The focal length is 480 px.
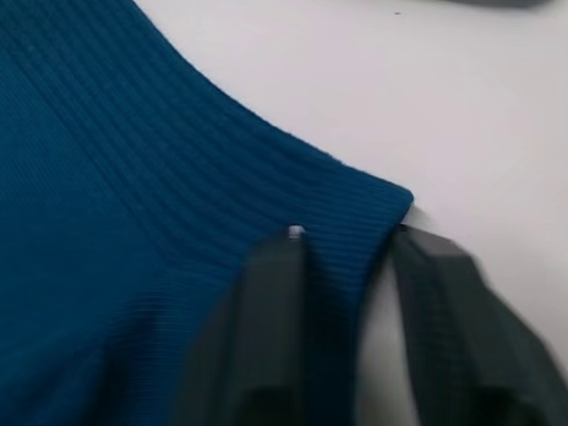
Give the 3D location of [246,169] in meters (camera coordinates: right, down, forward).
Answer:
(-0.008, -0.010, 0.108)

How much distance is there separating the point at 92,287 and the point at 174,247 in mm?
18

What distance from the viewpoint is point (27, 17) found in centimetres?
13.7

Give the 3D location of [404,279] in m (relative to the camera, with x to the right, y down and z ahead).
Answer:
(0.022, 0.012, 0.087)

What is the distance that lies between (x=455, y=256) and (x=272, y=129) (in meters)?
0.054

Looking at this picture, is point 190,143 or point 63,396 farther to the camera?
point 190,143

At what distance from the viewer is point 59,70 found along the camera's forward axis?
129 millimetres

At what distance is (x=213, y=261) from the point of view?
0.331 feet

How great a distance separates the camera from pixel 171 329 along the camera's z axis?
0.307ft

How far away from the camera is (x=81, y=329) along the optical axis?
93mm

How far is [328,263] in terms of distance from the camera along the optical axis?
0.312ft

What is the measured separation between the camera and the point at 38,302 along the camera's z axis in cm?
10.1

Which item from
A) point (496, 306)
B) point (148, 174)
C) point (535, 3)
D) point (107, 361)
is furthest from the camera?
point (535, 3)

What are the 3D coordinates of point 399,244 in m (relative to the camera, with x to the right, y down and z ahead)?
(0.022, 0.006, 0.090)

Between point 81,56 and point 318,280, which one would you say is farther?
point 81,56

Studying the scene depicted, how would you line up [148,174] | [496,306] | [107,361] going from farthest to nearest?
[148,174] → [107,361] → [496,306]

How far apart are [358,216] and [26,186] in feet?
0.259

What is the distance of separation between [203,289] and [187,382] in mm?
36

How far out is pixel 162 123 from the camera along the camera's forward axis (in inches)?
4.59

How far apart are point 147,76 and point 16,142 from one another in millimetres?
36

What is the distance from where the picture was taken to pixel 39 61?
0.131 m
